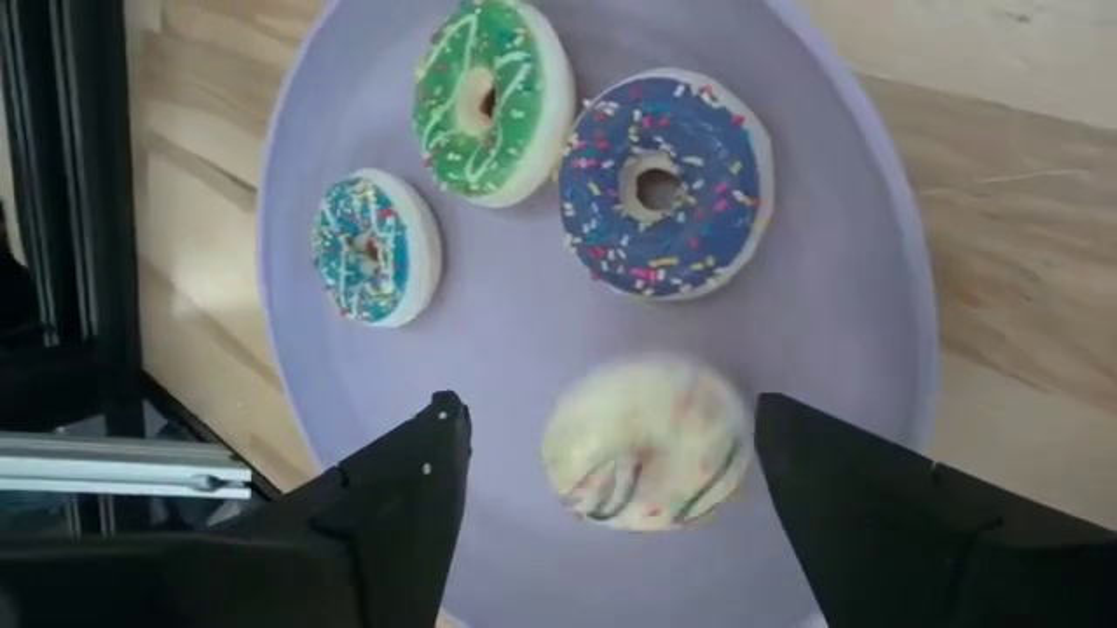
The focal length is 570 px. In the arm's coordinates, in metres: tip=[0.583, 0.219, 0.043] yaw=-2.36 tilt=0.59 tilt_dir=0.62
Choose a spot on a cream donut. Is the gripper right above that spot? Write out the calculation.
Cream donut: pixel (646, 442)
Going straight down, the gripper lands at: (665, 376)
Offset right in the image ≈ -0.002 m
Offset up in the image ≈ -0.015 m
Image right, in the arm's axes = (cos(yaw), sin(yaw)) = (cos(-2.36), sin(-2.36)) = (-0.710, -0.704)
Image up, in the arm's axes = (-sin(yaw), cos(yaw)) = (0.704, -0.710)
Move = offset right × image right + offset up × image up = -0.002 × (-0.710, -0.704) + (-0.015) × (0.704, -0.710) = (-0.009, 0.012) m
New position = tip + move = (0.583, 0.219) + (-0.009, 0.012) = (0.574, 0.231) m
Length of the move = √((-0.009)² + 0.012²) = 0.015 m
Lined up (within 0.02 m)? 0.015 < 0.02, so yes
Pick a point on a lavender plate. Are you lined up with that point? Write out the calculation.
Lavender plate: pixel (821, 349)
Going straight down, the gripper lands at: (665, 376)
Offset right in the image ≈ 0.030 m
Offset up in the image ≈ 0.009 m
Image right, in the arm's axes = (cos(yaw), sin(yaw)) = (cos(-2.36), sin(-2.36)) = (-0.710, -0.704)
Image up, in the arm's axes = (-sin(yaw), cos(yaw)) = (0.704, -0.710)
Move = offset right × image right + offset up × image up = 0.030 × (-0.710, -0.704) + 0.009 × (0.704, -0.710) = (-0.015, -0.028) m
New position = tip + move = (0.583, 0.219) + (-0.015, -0.028) = (0.568, 0.191) m
Length of the move = √((-0.015)² + (-0.028)²) = 0.032 m
Lined up (within 0.02 m)? 0.032 ≥ 0.02, so no
